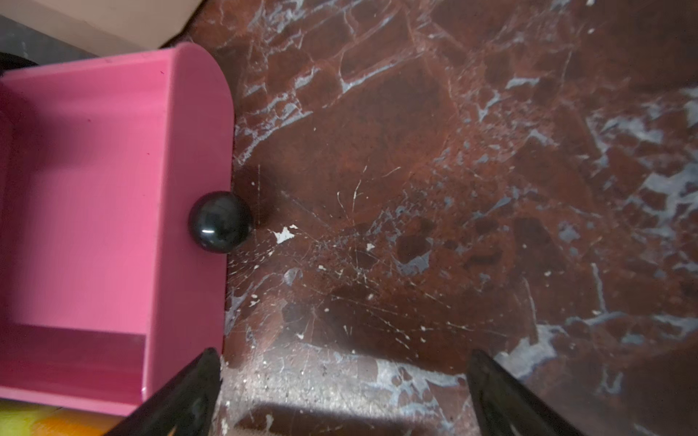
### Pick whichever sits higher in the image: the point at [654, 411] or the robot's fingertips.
In the image, the robot's fingertips appear higher than the point at [654, 411].

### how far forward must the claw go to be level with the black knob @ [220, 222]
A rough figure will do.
The black knob @ [220, 222]: 4 centimetres.

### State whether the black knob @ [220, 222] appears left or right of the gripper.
Easy: left.

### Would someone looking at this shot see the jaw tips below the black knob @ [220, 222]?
Yes.

